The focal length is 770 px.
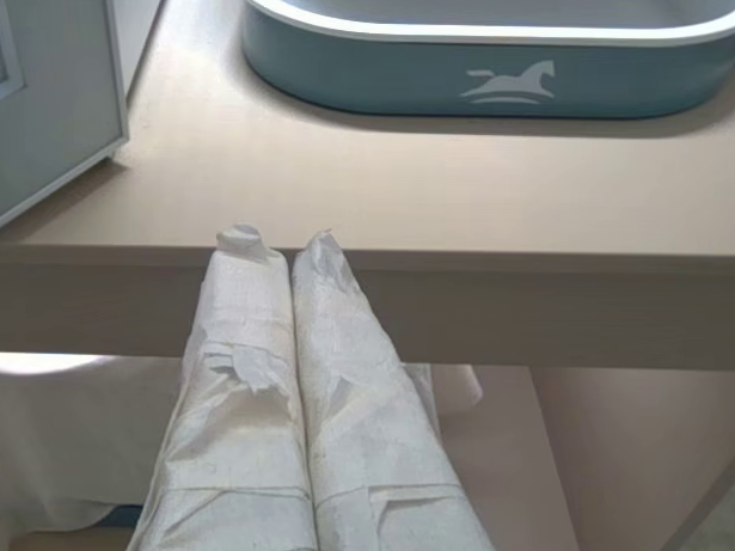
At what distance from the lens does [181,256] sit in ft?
1.370

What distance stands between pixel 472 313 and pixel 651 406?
0.340 meters

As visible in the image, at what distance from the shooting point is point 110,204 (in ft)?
1.414

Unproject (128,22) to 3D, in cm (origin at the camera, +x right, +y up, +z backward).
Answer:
(-15.9, 16.8, -50.4)

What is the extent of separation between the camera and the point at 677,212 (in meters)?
0.479

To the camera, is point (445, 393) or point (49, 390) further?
point (445, 393)

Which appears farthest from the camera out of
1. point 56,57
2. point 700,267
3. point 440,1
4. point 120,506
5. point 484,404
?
point 484,404

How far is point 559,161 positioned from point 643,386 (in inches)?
12.96

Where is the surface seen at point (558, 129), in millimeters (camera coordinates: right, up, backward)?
(117, 92, -532)

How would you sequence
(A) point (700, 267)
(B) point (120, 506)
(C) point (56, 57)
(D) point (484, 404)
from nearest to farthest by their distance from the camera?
1. (C) point (56, 57)
2. (A) point (700, 267)
3. (B) point (120, 506)
4. (D) point (484, 404)

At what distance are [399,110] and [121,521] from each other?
1.746ft

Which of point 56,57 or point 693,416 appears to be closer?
point 56,57

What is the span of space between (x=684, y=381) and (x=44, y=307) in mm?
515

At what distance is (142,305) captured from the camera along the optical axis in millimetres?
441

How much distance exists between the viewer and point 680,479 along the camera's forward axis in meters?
0.683

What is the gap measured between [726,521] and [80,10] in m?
1.353

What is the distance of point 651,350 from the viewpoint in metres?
0.514

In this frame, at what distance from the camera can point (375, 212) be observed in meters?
0.452

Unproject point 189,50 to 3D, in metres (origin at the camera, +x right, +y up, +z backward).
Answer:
(-0.132, 0.165, -0.566)

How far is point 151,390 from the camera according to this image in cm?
67.9

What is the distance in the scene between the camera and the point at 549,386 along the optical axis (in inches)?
38.64

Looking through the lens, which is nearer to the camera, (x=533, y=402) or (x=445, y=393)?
(x=445, y=393)

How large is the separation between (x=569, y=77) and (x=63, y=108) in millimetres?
307
